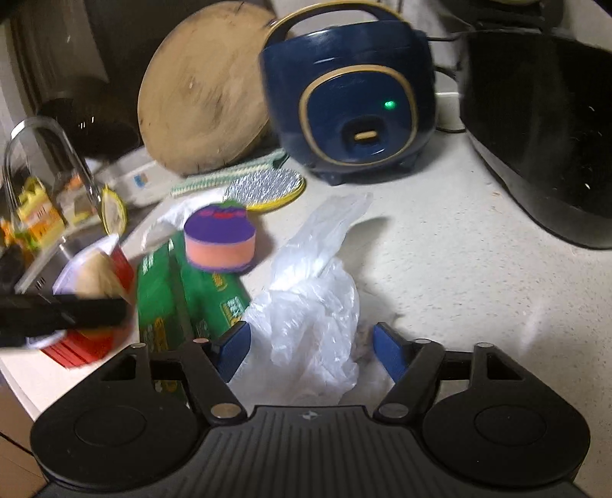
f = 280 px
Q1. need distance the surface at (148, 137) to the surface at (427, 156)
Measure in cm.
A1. About 55.9cm, straight-line.

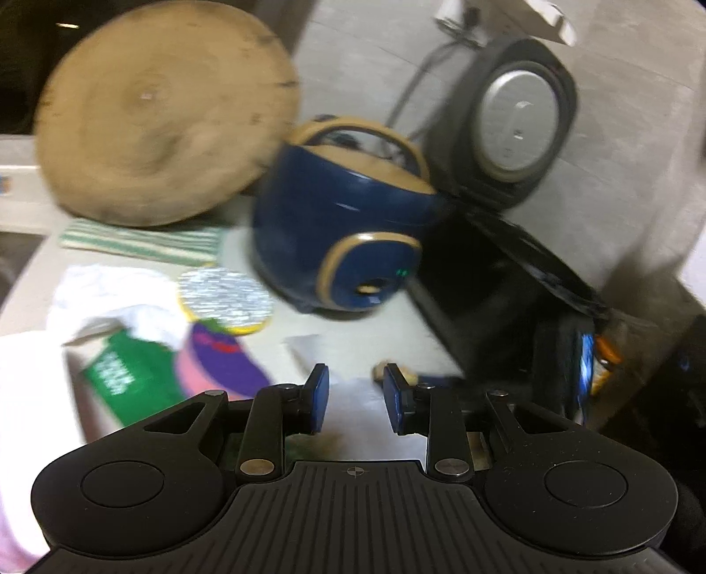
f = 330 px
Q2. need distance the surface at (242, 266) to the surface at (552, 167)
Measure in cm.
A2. About 64.0cm, straight-line.

